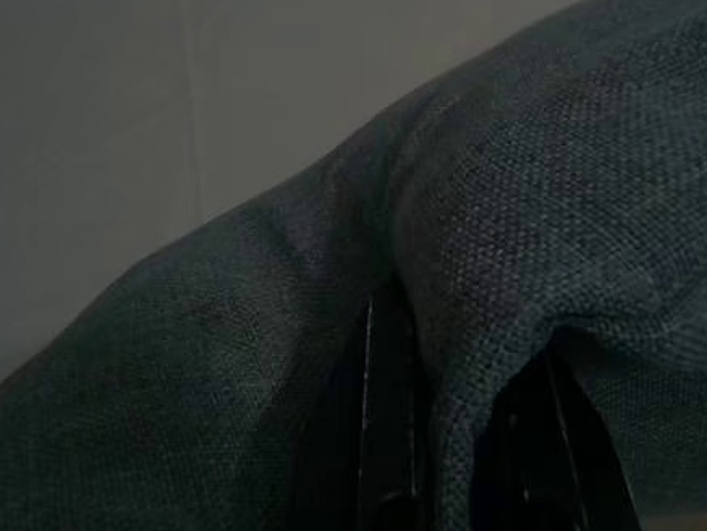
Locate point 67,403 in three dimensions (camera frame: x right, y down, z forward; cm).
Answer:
(-4.3, 2.1, 10.3)

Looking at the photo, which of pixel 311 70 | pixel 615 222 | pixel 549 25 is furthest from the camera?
pixel 311 70

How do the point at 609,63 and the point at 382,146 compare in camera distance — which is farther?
the point at 382,146

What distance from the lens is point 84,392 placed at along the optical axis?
10.4cm

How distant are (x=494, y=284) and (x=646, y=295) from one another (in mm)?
17

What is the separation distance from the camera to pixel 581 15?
0.384ft

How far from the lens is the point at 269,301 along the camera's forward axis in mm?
116

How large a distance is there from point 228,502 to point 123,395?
25mm

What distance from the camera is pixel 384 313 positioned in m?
0.09

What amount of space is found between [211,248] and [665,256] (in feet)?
0.29

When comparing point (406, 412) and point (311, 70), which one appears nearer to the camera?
point (406, 412)

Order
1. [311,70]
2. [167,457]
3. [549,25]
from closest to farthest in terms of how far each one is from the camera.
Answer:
1. [167,457]
2. [549,25]
3. [311,70]

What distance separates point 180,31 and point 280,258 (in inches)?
16.21

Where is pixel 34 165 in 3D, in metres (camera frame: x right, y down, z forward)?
(-0.211, -0.066, 0.449)

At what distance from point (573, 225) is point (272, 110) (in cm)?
39.9

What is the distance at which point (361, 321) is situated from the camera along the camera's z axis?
0.285 ft

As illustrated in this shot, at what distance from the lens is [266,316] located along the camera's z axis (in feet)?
0.37

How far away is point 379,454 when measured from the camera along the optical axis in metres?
0.07

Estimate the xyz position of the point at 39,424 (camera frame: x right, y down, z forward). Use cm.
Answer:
(-4.6, 2.3, 10.1)

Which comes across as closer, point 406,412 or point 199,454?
point 406,412

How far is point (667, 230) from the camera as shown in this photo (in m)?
0.07

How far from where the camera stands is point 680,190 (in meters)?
0.07
